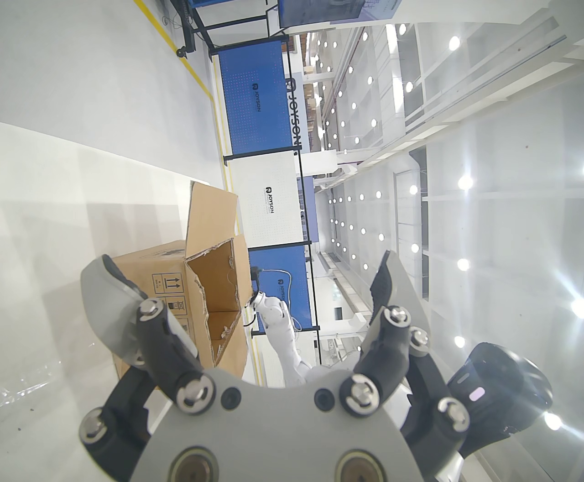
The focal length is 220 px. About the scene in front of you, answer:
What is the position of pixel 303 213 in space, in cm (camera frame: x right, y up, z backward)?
(36.9, 47.5, -334.2)

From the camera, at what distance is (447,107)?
3320mm

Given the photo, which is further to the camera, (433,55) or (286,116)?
(433,55)

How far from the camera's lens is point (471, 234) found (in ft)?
11.025

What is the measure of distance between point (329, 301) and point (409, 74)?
18.497ft

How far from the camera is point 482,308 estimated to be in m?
3.285

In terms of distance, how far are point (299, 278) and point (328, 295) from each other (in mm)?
3400

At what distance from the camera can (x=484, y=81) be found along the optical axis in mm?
2622

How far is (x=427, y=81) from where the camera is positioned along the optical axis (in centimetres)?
369.0

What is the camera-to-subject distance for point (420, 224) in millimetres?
4460

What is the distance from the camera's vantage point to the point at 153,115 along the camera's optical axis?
158.5 cm

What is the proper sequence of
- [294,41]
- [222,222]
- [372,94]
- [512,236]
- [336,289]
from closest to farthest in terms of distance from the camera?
[222,222]
[512,236]
[294,41]
[372,94]
[336,289]

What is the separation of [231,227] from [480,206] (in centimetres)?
412.4

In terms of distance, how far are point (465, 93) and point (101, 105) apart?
4380mm

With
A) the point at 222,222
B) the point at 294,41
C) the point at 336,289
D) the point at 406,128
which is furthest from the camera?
the point at 336,289

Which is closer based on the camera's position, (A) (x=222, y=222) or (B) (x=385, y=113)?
(A) (x=222, y=222)

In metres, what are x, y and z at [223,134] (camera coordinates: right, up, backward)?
(-0.796, 1.588, -3.117)

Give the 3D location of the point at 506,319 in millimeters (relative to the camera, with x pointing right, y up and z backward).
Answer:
(3282, -1069, -2920)

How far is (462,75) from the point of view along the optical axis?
301.1 cm

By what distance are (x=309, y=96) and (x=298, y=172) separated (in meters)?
4.793

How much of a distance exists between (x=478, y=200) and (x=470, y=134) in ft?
3.331

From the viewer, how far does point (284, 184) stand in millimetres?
3181

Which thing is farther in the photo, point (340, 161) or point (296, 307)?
point (340, 161)
